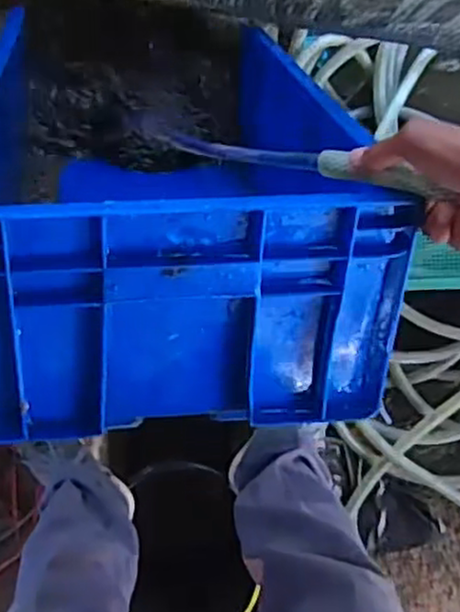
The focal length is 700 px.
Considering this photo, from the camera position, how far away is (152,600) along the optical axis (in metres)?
1.146

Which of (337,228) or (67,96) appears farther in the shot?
(67,96)

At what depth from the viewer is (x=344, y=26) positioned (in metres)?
1.226

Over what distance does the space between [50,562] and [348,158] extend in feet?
1.869

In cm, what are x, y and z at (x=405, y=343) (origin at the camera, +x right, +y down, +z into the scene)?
(30.4, 6.2, 126.4)

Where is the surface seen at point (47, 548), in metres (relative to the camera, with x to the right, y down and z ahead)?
(-0.215, 0.280, 0.822)

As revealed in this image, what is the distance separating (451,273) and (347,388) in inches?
31.33

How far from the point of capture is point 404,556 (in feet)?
4.356

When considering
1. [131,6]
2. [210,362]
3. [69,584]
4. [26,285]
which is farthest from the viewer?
[131,6]

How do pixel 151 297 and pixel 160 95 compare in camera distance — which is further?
pixel 160 95

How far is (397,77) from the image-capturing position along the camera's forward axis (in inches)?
47.53

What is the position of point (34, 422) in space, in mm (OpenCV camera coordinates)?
(-144, 84, 508)

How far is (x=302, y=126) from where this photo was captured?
717 mm

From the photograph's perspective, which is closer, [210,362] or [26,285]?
[26,285]

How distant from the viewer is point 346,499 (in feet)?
4.292

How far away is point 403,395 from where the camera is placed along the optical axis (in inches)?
51.36

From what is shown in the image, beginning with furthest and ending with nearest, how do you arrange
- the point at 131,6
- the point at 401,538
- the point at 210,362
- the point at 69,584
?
the point at 401,538 → the point at 131,6 → the point at 69,584 → the point at 210,362

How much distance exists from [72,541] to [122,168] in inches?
18.48

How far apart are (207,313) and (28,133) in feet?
1.918

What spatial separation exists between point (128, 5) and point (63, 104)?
0.163 metres

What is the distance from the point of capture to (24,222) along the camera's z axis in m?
0.408

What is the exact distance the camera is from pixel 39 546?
0.838 meters

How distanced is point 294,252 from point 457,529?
1.022m
